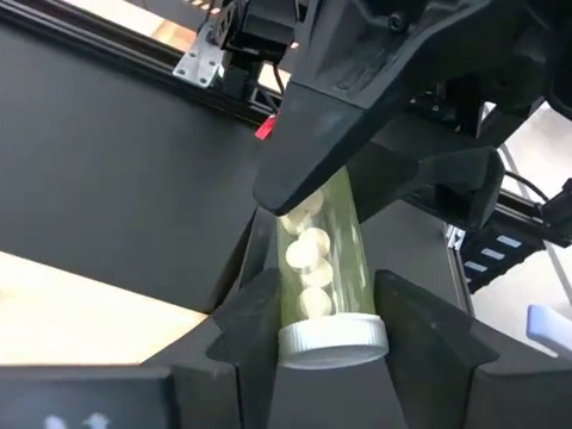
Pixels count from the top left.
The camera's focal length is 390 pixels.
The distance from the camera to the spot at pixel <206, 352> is 6.2 centimetres.
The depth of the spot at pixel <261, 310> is 7.8 centimetres.
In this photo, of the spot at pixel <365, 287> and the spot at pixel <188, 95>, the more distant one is the spot at pixel <188, 95>.
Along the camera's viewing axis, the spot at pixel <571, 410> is 3.9 centimetres out.
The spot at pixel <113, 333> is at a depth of 27.5 centimetres.
